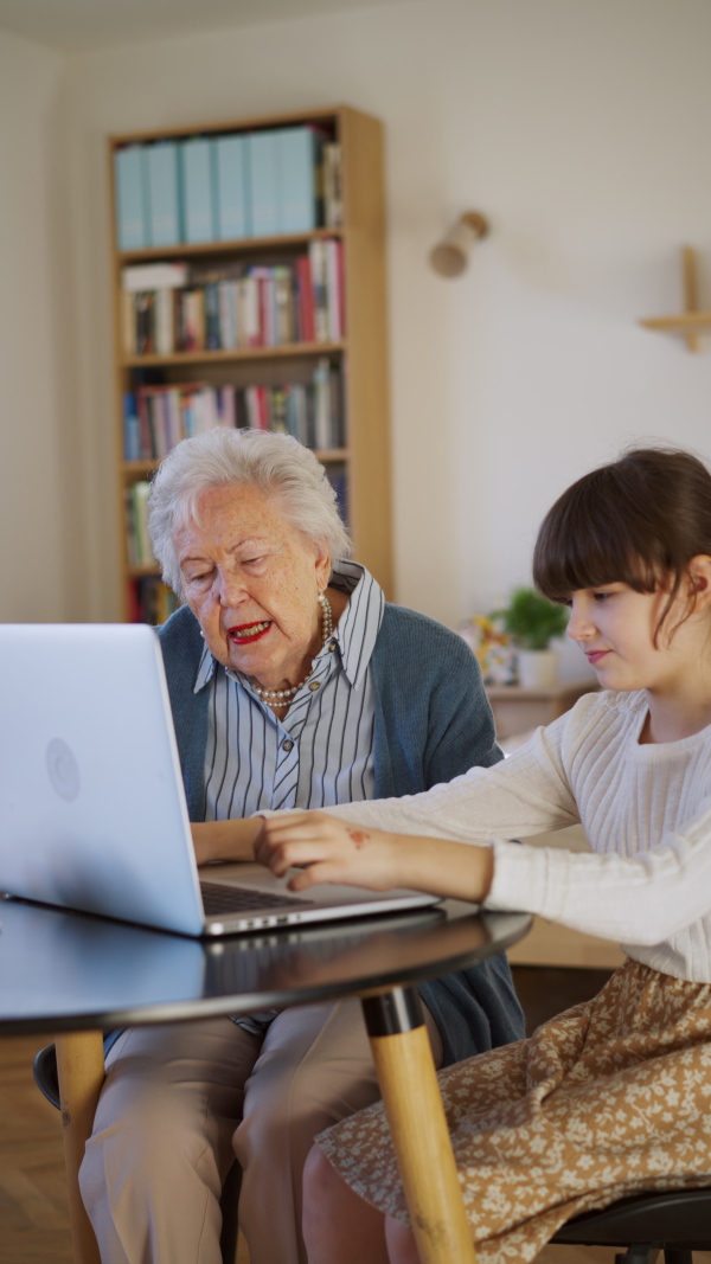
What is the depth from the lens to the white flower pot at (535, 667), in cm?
412.5
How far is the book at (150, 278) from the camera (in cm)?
456.6
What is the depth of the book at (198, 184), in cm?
447.7
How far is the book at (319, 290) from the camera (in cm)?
442.6
